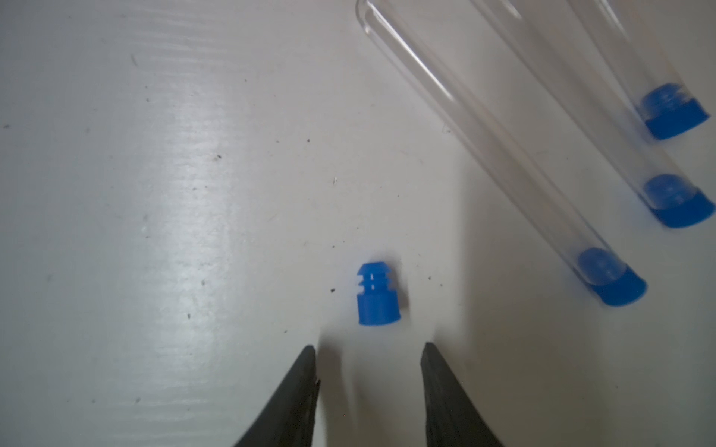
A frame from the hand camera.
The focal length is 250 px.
Question: If the test tube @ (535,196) slid straight away from the gripper, which way would it move across this image, left or right?
Answer: right

Question: When passing the blue stopper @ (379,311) over to the test tube, does the object travel leftward in the photo?
Answer: no

